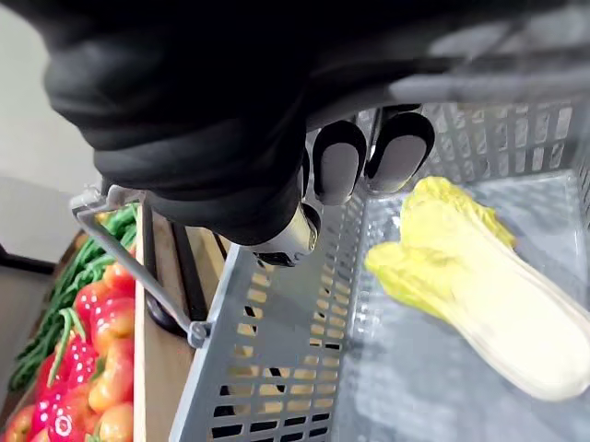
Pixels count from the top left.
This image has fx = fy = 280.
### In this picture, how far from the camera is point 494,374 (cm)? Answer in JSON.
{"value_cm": 21.8}

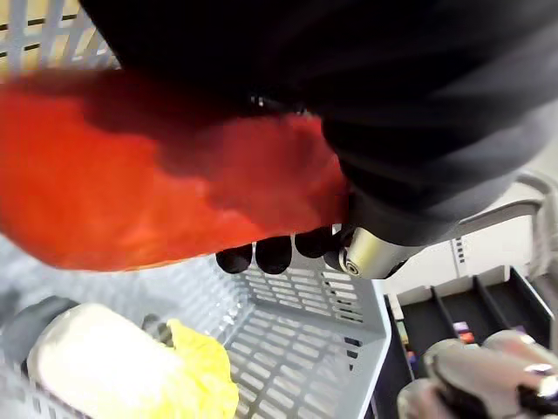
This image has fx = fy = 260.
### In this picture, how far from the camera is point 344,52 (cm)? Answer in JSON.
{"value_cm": 4.9}

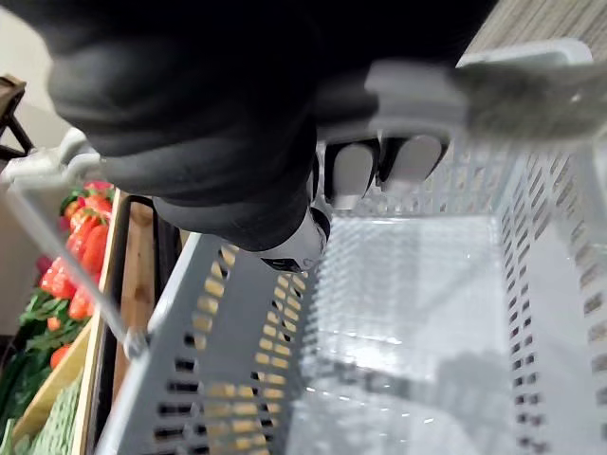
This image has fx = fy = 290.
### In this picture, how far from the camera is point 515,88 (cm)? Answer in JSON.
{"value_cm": 6.9}

